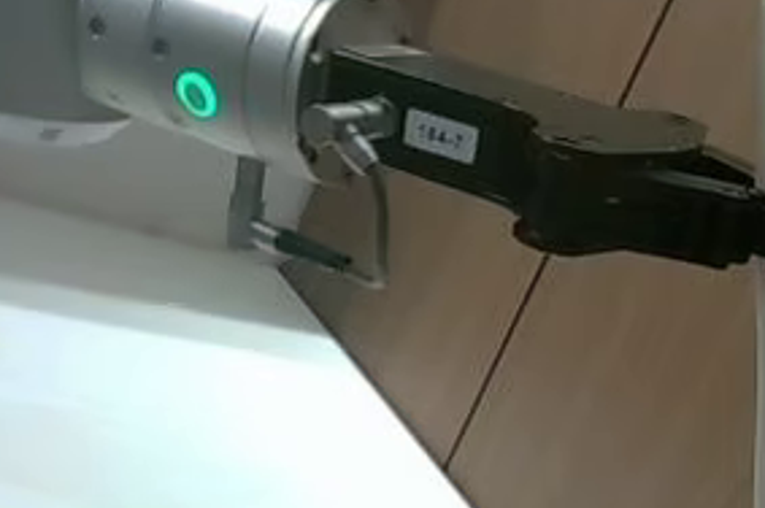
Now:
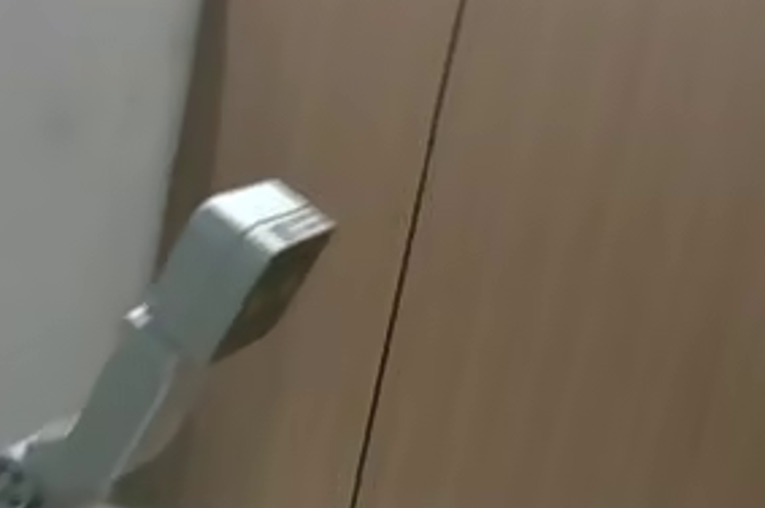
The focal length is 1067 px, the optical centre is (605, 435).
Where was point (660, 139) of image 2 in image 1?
out of view
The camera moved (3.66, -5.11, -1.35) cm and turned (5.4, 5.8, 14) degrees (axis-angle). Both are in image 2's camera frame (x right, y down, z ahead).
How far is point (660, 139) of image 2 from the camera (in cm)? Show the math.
Same point in image 1: out of view, so can't triangulate
Depth by eye: about 56.9 cm
